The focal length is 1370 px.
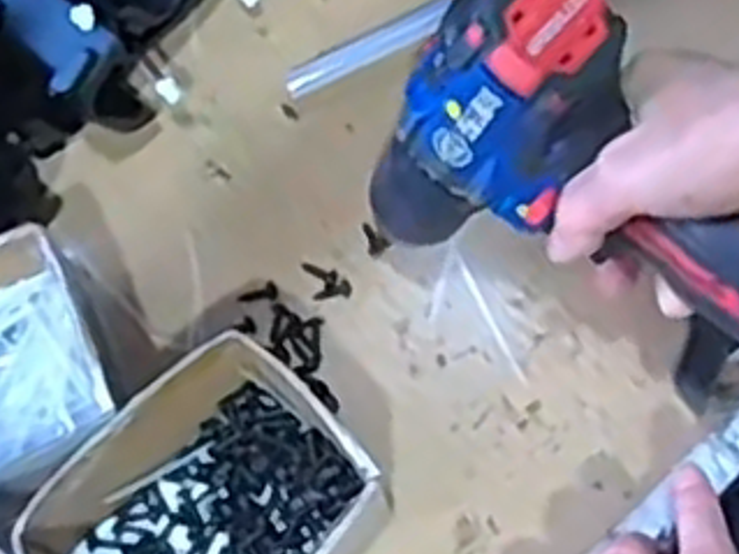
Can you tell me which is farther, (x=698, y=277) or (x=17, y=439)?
(x=17, y=439)

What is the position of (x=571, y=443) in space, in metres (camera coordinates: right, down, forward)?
(0.087, 0.072, 0.588)

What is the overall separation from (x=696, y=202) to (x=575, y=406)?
17.8 centimetres

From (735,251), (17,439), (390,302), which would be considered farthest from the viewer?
(390,302)

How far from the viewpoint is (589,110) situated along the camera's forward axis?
0.46 metres

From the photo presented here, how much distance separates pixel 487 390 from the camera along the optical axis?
0.60 m

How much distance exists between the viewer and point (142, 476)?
0.58 meters

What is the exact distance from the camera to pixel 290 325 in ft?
2.01

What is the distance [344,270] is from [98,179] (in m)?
0.12

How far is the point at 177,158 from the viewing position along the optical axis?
64.1cm

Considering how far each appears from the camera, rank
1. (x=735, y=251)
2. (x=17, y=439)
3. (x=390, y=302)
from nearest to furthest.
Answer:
1. (x=735, y=251)
2. (x=17, y=439)
3. (x=390, y=302)

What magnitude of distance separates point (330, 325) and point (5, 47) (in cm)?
18.2

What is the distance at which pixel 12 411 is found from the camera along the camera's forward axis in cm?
55.7

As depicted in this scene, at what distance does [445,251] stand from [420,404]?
72 mm

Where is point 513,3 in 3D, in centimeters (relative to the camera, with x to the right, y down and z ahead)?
(4.8, -9.2, 45.7)

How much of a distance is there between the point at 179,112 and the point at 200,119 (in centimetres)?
1.1

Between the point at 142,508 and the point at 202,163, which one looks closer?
the point at 142,508

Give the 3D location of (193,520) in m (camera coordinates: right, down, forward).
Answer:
(-0.074, 0.102, 0.579)

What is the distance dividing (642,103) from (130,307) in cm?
26.3

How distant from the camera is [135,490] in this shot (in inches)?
22.86

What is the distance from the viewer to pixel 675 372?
1.922 feet

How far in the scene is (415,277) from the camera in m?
0.62
